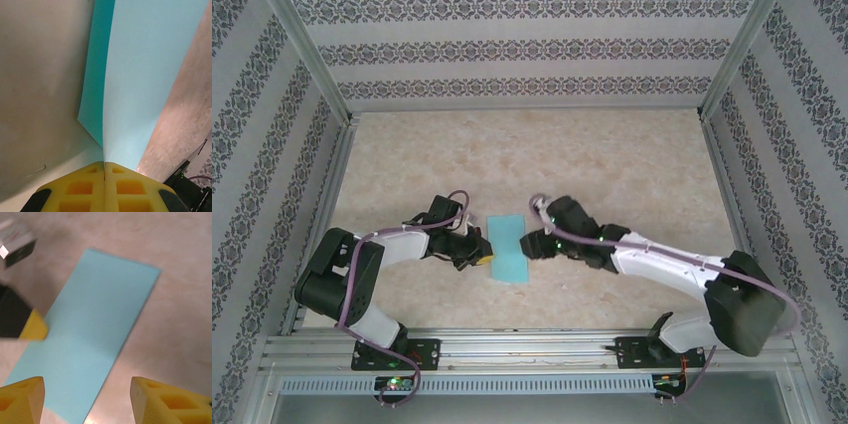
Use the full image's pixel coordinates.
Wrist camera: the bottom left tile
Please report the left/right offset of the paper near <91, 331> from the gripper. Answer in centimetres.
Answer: right: 0.5 cm
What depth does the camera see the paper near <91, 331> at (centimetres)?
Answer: approx. 20.9 cm
